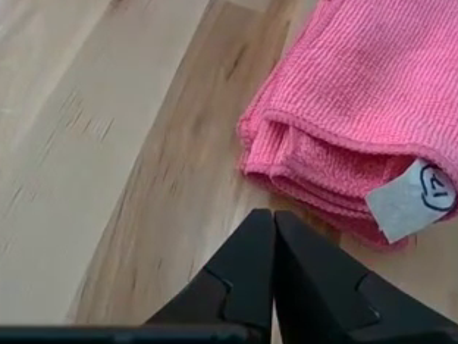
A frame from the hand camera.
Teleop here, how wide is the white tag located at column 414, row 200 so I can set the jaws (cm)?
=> 2.0 cm
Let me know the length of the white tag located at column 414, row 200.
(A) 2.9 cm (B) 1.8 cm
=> A
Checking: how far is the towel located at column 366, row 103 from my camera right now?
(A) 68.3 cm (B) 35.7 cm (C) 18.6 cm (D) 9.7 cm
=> C
